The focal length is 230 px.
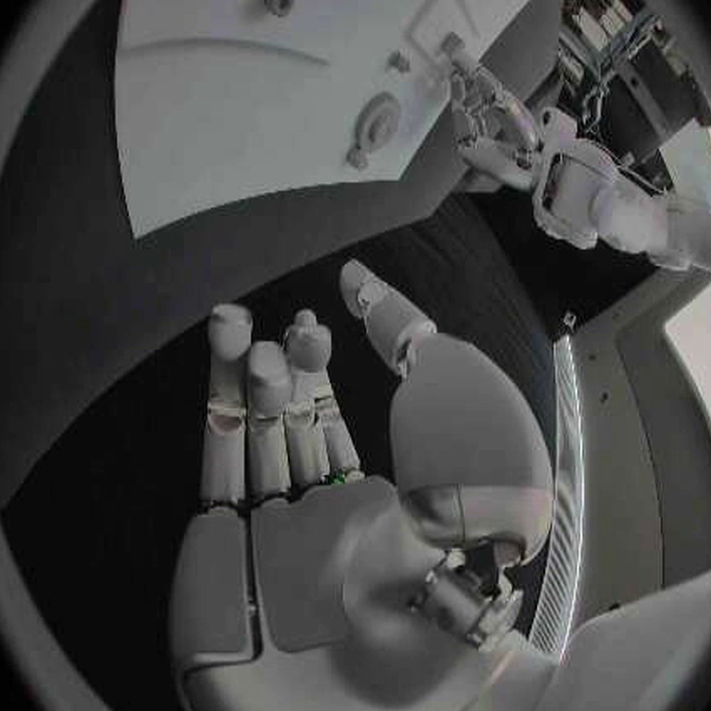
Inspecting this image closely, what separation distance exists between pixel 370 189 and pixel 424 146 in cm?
12.5

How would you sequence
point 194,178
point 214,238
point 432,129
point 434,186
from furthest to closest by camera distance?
point 434,186 → point 432,129 → point 214,238 → point 194,178

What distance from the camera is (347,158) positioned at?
8.85 inches

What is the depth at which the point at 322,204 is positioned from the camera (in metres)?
0.277

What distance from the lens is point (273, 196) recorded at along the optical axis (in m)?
0.203

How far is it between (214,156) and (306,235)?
0.196 m

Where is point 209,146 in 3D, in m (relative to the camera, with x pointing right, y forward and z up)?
(-0.102, 0.110, 0.114)

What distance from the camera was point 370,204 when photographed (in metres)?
0.380

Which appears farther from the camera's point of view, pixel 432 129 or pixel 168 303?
pixel 432 129

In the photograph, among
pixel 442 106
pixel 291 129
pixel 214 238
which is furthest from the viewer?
pixel 442 106

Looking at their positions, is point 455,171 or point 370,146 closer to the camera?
point 370,146

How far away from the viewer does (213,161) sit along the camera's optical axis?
0.121 meters

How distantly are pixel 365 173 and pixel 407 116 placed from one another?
8.6cm

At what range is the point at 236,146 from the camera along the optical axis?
12.6 centimetres

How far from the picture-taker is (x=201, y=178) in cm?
12.4

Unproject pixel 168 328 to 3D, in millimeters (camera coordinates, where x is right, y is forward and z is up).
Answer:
(-219, 210, 24)

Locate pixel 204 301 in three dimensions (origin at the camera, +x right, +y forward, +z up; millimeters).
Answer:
(-184, 238, 51)

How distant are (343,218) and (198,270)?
24.1 centimetres

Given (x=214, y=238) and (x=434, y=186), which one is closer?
(x=214, y=238)

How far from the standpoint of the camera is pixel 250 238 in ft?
0.736

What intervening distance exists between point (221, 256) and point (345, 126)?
0.169 m

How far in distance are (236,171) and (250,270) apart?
13.5 cm

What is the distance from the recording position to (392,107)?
182 mm
